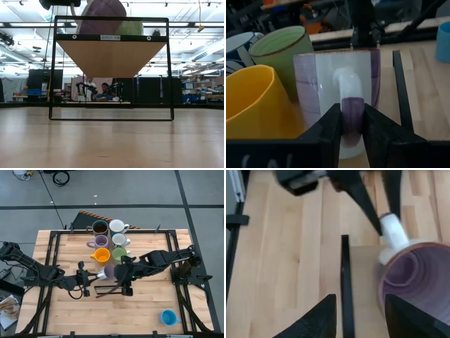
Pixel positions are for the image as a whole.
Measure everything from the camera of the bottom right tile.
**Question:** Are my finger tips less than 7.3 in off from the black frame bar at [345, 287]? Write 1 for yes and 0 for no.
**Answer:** 1

